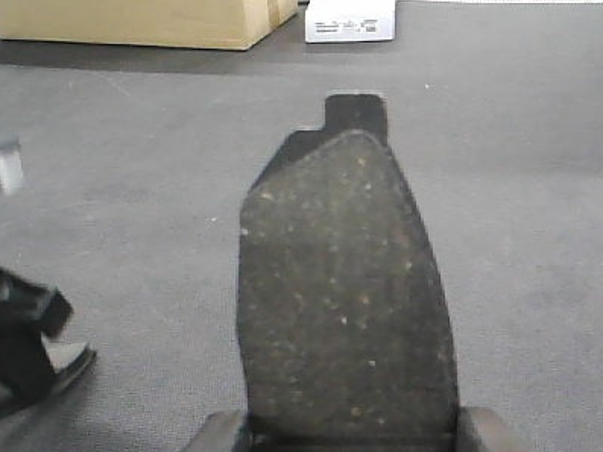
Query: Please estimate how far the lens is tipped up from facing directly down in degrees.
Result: 61 deg.
